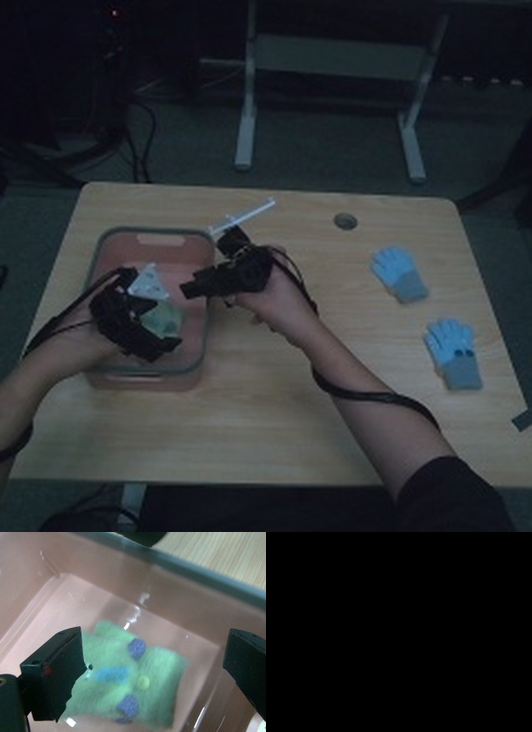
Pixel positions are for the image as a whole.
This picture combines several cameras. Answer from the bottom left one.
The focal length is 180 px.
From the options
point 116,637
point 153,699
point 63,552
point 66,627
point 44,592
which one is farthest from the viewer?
point 44,592

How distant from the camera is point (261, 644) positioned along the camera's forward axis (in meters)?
0.075

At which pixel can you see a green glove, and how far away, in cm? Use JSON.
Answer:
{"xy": [127, 685], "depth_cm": 13.9}

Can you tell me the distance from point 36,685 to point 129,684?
0.082m

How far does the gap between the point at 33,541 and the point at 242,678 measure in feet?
0.720

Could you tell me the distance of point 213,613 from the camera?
0.135 m

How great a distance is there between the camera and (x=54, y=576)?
0.236m

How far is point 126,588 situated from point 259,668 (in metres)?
0.138

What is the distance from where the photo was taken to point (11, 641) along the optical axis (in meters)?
0.217

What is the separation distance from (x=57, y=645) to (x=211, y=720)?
0.147 metres

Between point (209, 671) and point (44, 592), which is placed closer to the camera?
point (209, 671)

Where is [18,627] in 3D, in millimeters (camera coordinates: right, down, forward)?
(-140, -6, 222)

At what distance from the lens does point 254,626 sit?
0.119 metres

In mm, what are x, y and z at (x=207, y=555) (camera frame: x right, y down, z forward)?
(91, -94, 216)

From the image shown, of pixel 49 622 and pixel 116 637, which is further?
pixel 49 622

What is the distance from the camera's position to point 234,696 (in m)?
0.154

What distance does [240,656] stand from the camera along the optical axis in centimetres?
8.3

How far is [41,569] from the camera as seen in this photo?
0.727 feet
